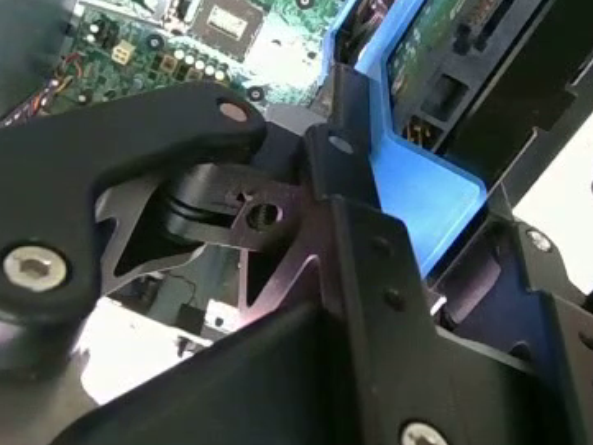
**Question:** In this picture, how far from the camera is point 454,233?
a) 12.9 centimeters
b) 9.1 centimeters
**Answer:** a

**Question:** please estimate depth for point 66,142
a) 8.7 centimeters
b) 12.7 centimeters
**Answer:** a

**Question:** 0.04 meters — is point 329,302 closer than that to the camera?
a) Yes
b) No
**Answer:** b

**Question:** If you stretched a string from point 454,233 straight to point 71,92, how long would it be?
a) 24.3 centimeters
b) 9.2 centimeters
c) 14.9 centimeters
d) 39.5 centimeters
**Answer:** d

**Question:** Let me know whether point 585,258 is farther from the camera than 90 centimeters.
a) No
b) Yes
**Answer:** a

